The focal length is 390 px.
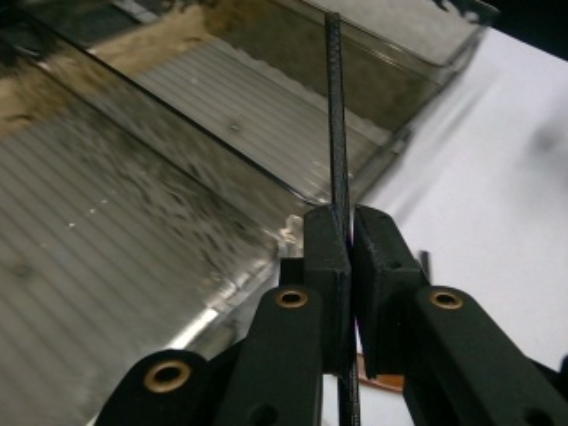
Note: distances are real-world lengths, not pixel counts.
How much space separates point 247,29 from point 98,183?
0.196 m

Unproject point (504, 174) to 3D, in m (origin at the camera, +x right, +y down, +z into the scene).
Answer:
(0.199, -0.034, 0.332)

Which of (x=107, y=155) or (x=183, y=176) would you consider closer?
(x=183, y=176)

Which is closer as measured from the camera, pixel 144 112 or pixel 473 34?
pixel 144 112

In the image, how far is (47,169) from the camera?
283 millimetres

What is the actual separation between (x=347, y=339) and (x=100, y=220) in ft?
0.739

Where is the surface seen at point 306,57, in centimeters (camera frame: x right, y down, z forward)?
(2.0, -13.5, 33.4)

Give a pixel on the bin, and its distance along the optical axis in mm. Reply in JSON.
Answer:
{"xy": [68, 240], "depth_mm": 252}

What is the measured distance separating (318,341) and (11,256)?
9.77 inches

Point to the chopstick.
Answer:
[336, 125]

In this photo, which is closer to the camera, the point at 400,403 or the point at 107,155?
the point at 400,403

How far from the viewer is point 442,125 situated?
14.36 inches

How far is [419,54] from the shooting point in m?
0.434

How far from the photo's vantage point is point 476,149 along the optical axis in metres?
0.348

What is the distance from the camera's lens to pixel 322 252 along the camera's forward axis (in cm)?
8.5

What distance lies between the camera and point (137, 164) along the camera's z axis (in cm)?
22.8

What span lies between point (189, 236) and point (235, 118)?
5.34 inches

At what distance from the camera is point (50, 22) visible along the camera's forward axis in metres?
0.293

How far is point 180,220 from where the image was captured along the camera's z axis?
0.238 metres
